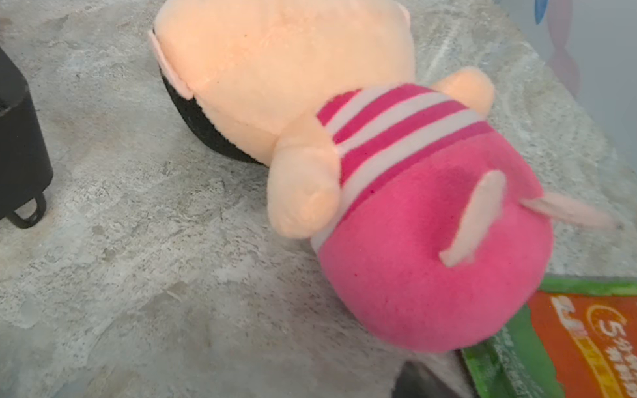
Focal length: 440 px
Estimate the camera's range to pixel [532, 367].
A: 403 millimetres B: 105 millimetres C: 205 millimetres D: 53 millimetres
C
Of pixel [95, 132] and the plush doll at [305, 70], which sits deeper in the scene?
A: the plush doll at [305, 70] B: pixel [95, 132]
B
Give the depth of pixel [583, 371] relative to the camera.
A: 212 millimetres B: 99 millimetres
A
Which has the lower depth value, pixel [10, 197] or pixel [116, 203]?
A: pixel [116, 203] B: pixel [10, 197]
B
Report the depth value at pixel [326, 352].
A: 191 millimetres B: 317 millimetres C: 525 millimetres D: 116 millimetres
A
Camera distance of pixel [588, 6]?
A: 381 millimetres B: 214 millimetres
A
